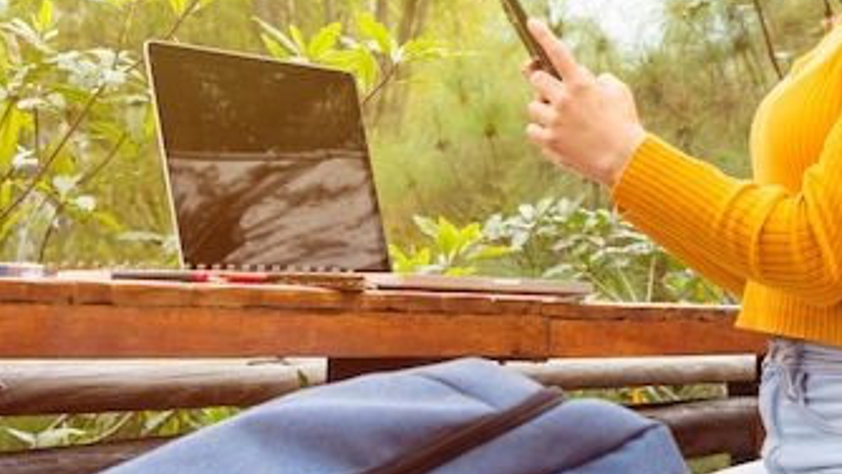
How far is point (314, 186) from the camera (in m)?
1.624
